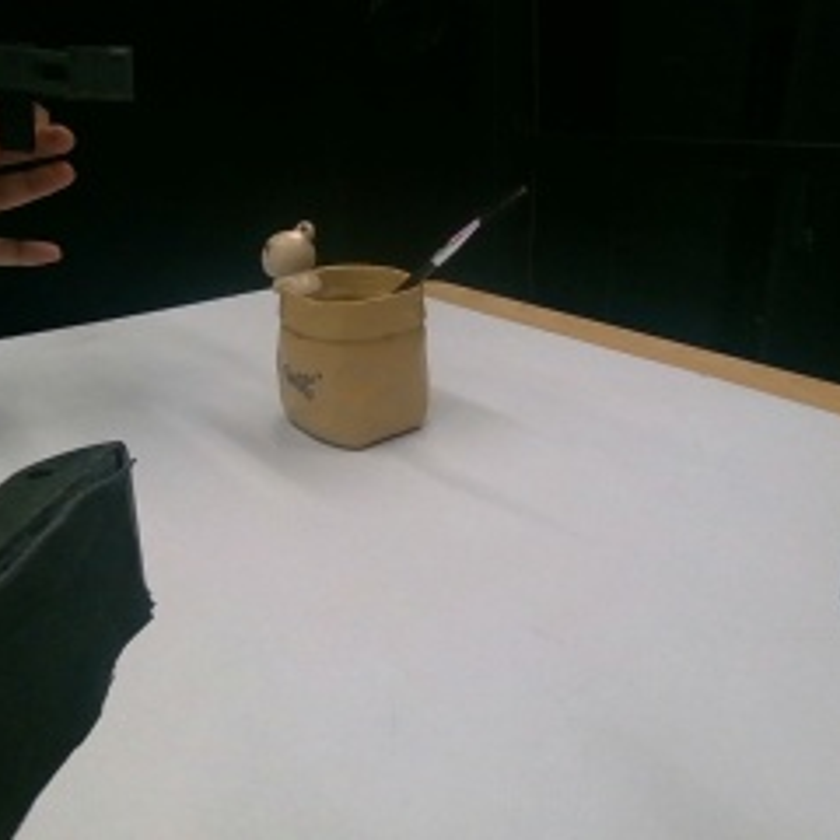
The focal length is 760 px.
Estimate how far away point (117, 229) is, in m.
0.804
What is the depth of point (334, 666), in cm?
24.0
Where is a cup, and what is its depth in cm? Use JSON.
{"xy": [355, 355], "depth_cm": 36.6}
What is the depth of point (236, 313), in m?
0.636
